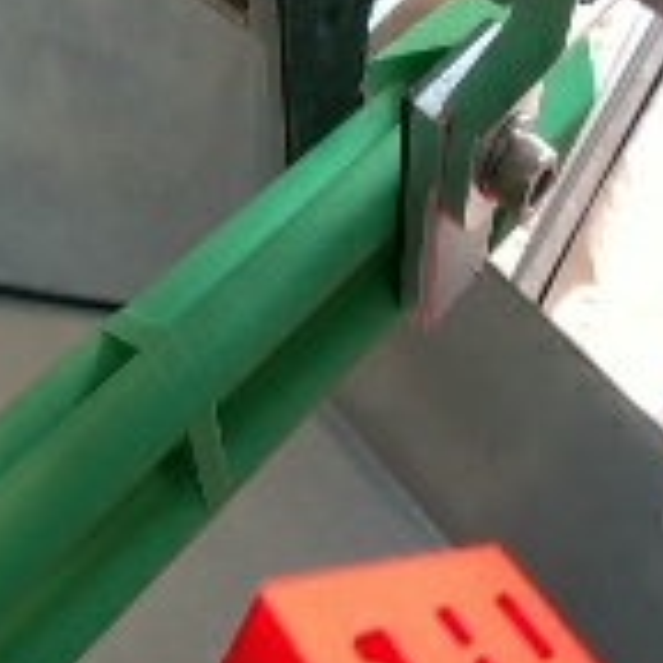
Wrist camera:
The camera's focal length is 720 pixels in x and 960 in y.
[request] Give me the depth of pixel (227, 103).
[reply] ~0.610 meters
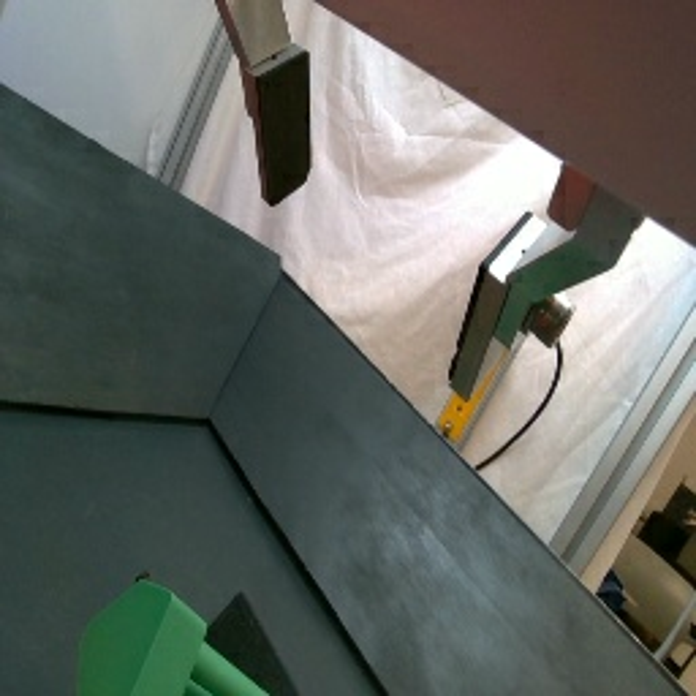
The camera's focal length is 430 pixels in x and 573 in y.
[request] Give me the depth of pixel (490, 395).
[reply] ~0.586 meters
